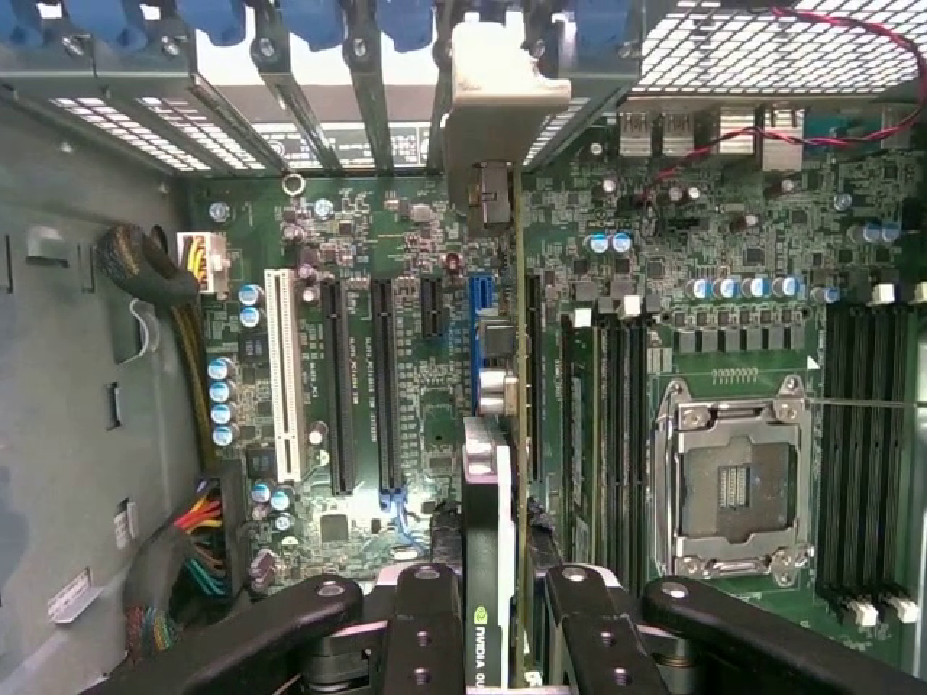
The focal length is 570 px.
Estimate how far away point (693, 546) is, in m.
0.26
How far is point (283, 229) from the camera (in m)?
0.23
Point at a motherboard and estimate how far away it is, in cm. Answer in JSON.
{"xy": [693, 303], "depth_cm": 25.2}
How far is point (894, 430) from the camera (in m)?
0.27
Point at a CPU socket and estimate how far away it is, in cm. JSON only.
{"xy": [732, 456], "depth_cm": 25.9}
